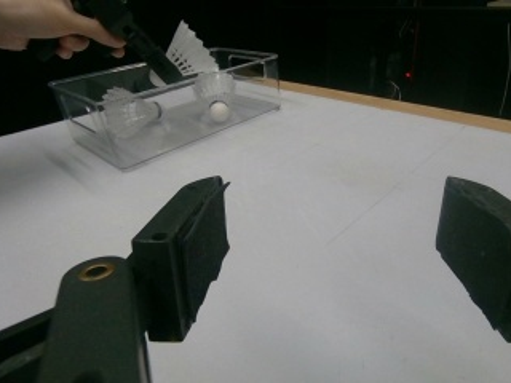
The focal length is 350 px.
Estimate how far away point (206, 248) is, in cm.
8.5
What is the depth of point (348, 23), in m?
1.506
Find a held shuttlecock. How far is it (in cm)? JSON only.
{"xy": [187, 47], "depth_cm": 43.3}
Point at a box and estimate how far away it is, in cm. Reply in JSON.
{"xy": [95, 139], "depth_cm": 38.9}
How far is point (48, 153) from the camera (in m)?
0.428
